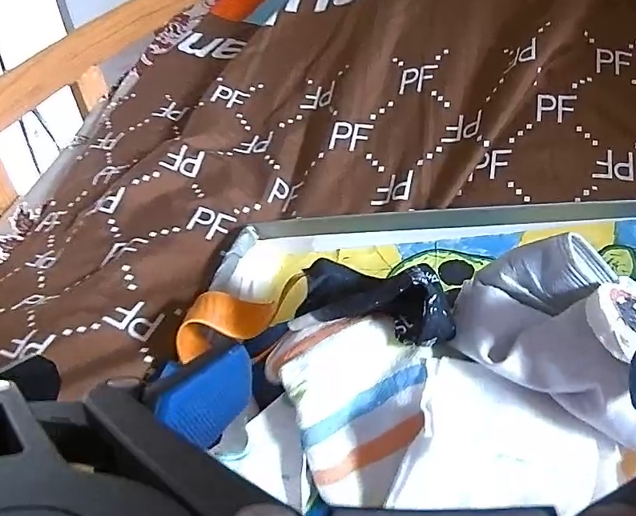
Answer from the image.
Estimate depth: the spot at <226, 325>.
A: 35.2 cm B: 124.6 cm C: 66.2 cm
A
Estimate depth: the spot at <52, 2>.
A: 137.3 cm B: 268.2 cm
A
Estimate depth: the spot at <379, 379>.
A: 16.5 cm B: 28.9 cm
B
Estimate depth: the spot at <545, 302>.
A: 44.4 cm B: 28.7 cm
B
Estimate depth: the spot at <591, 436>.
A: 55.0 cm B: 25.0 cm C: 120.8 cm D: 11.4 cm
B
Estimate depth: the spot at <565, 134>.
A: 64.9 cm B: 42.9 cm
B
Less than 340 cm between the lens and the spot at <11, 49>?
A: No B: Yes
B
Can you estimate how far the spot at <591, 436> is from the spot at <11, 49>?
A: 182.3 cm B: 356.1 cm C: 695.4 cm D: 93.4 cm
A
